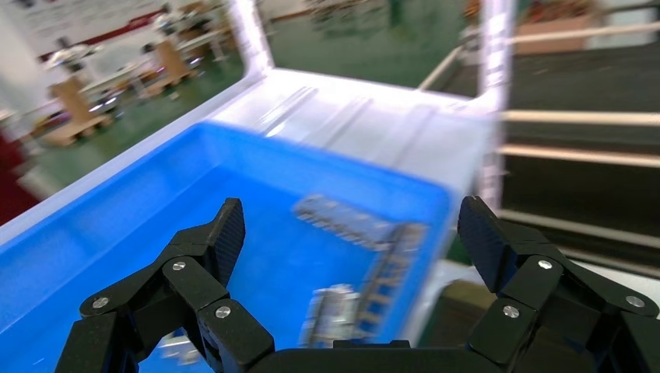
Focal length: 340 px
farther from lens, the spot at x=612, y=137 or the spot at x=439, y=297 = spot at x=612, y=137
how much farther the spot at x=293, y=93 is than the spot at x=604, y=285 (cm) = 57.8
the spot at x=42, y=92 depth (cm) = 360.2
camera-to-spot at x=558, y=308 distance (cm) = 10.0
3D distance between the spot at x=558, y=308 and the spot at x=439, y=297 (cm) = 22.0
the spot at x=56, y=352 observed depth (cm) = 31.6
